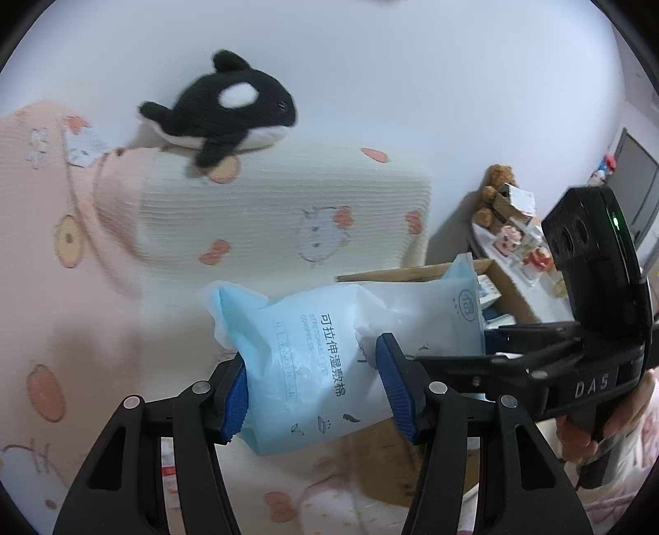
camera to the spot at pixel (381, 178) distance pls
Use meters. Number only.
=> 0.388
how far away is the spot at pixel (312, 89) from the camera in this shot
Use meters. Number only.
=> 0.346
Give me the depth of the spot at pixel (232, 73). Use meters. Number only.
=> 0.234
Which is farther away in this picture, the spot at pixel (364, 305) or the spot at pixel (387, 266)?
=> spot at pixel (387, 266)
